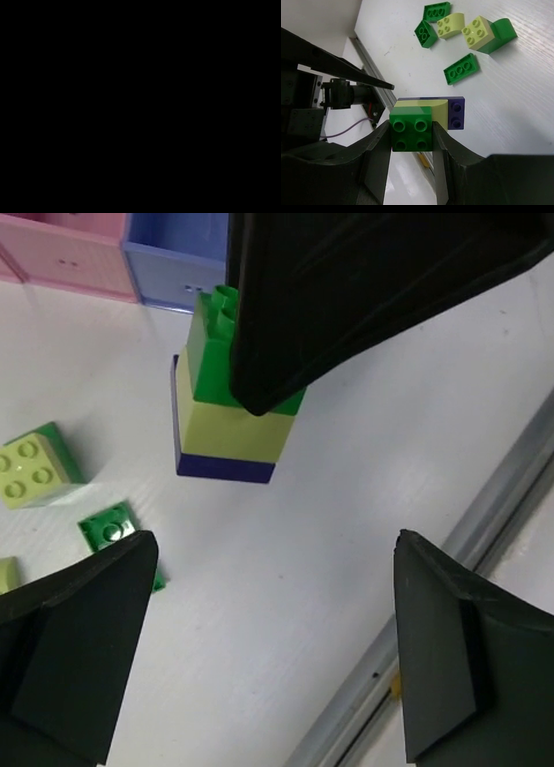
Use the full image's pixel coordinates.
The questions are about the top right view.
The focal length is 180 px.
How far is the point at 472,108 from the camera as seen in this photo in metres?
0.30

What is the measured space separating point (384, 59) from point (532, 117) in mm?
407

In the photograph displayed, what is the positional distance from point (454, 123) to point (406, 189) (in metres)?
0.35

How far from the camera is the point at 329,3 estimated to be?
0.60m

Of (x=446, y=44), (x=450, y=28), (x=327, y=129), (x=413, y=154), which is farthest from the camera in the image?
(x=327, y=129)

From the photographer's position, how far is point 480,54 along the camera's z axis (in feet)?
0.95

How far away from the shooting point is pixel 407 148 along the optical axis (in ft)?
0.44

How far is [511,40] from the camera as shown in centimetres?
25.2

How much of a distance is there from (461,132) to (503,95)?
0.10 metres

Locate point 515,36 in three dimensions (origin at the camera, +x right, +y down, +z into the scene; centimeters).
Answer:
(13.9, -9.3, 24.6)

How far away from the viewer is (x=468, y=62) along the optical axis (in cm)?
29.7

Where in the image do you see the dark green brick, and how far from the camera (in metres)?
(411,128), 0.131 metres

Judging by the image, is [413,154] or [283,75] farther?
[413,154]

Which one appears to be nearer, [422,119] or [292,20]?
[422,119]

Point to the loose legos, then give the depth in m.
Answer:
[461, 68], 0.311 m

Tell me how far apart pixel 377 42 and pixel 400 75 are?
0.546ft

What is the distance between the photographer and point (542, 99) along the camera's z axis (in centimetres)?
22.6

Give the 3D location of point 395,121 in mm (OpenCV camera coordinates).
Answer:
(-16, 14, 129)

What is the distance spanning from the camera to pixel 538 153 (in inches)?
9.13
